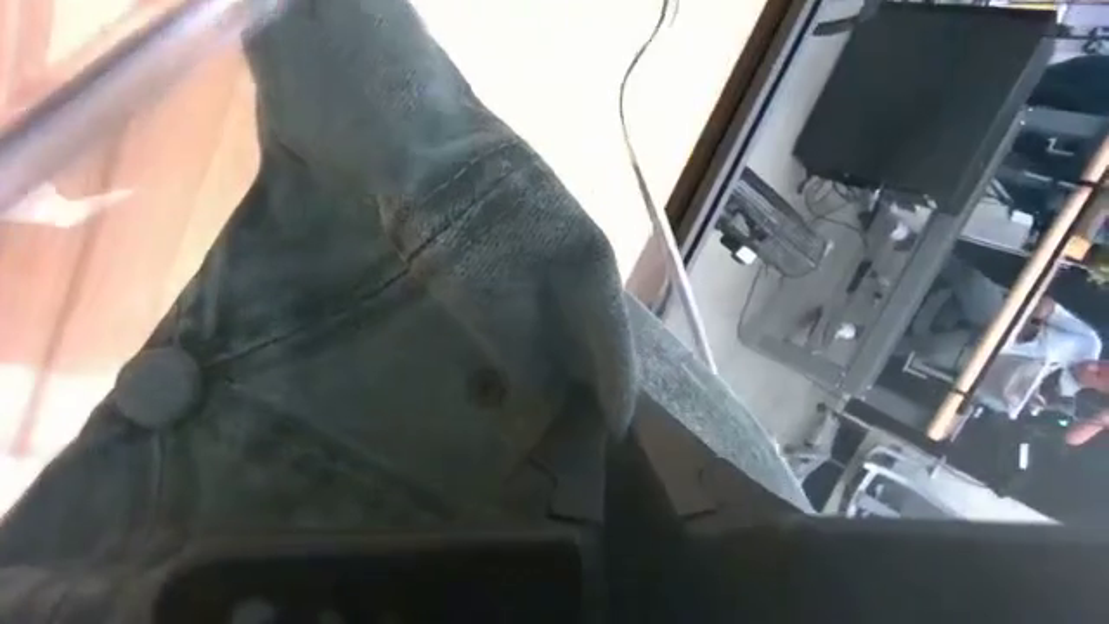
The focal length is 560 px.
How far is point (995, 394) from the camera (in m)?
1.783
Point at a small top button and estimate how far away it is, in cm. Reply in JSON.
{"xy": [156, 392], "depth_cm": 10.6}
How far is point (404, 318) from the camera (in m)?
0.114
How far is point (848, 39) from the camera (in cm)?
175.4
